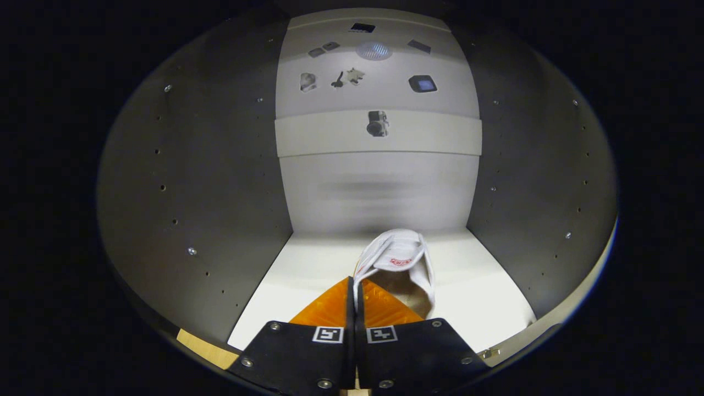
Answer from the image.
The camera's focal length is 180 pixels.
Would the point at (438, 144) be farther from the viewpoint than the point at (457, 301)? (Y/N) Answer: Y
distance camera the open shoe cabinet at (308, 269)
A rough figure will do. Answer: 23 centimetres
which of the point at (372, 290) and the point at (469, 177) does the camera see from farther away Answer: the point at (469, 177)
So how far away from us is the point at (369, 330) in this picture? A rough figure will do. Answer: 7 centimetres
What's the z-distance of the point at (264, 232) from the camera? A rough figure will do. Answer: 23 centimetres
